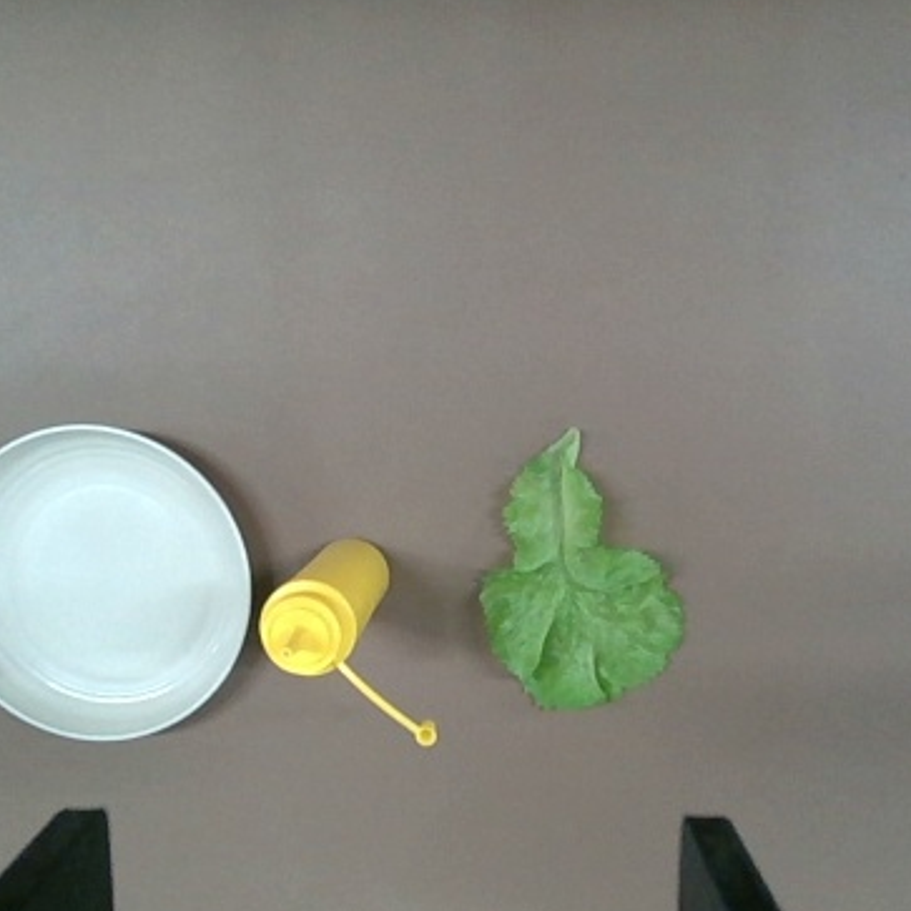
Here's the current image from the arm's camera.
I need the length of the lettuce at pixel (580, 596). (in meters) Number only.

0.142

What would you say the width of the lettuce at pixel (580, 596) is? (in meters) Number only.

0.094

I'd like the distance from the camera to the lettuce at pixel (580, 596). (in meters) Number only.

0.587

